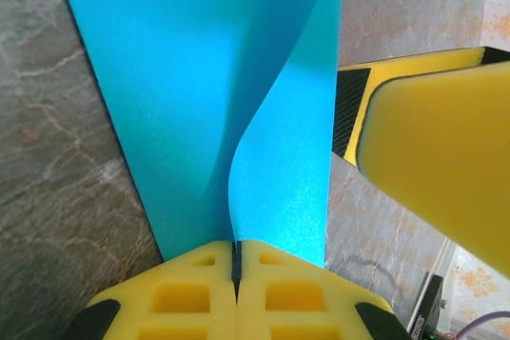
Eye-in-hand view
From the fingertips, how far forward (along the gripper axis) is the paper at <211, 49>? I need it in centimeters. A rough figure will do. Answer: around 1 cm
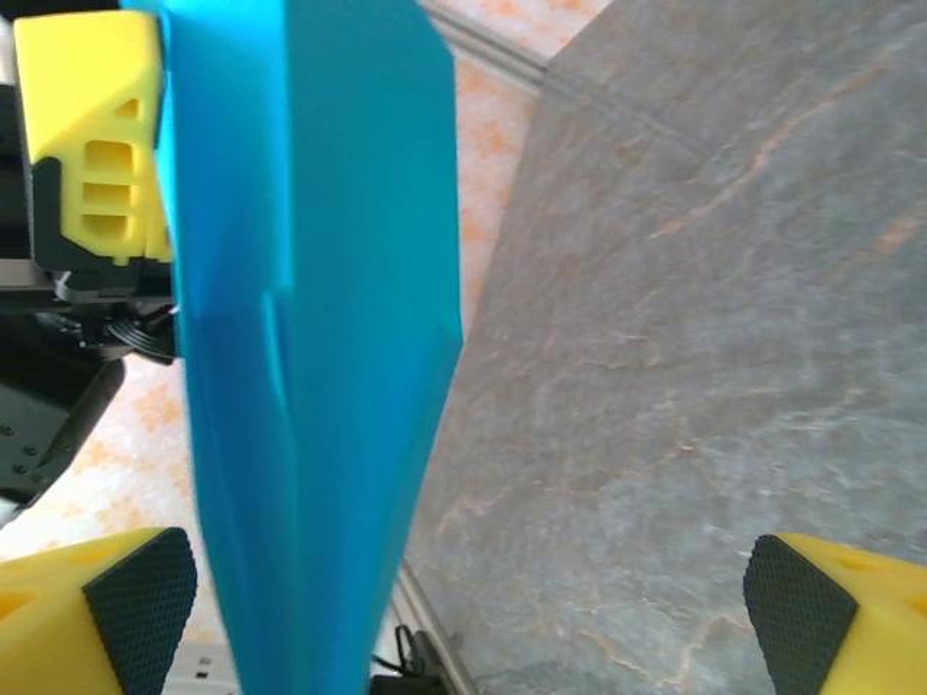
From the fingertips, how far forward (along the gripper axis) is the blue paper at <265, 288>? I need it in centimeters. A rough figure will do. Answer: around 3 cm
